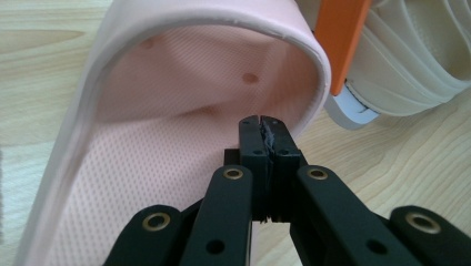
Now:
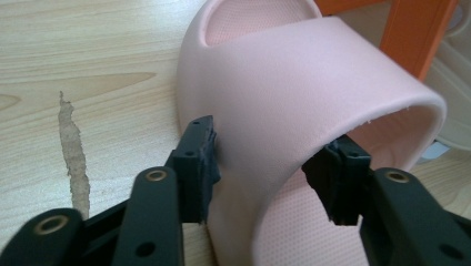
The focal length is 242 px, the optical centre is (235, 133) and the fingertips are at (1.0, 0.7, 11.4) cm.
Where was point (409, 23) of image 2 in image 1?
out of view
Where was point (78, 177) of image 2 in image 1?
out of view
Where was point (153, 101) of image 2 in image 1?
[81, 62]
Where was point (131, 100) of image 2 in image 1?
[54, 59]
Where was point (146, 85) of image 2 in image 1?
[72, 44]
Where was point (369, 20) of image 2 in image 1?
out of view
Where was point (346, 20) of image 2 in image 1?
out of view
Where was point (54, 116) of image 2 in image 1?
out of view
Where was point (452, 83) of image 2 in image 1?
[380, 51]
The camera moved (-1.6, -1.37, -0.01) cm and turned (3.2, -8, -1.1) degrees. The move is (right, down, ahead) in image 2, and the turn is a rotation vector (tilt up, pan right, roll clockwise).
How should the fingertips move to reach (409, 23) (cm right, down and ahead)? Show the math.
Match in image 1: out of view, so can't triangulate
Depth ≈ 14.3 cm
Right of the camera ≈ 10.4 cm
Down from the camera ≈ -6.6 cm
From the fingertips = (right, down, depth) - fingertips = (10.4, -6.6, 14.3) - (1.0, 0.7, 11.4) = (9.4, -7.3, 2.9) cm
Is that point where the fingertips would close? no
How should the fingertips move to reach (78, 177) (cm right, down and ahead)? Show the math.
Match in image 1: out of view, so can't triangulate
Depth ≈ 12.0 cm
Right of the camera = (x - centre x) · depth / focal length = (78 - 235) · 12.0 / 242 = -7.8 cm
Down from the camera = (y - centre y) · depth / focal length = (177 - 133) · 12.0 / 242 = 2.2 cm
From the fingertips = (right, down, depth) - fingertips = (-7.8, 2.2, 12.0) - (1.0, 0.7, 11.4) = (-8.8, 1.5, 0.6) cm
Is that point where the fingertips would close? no
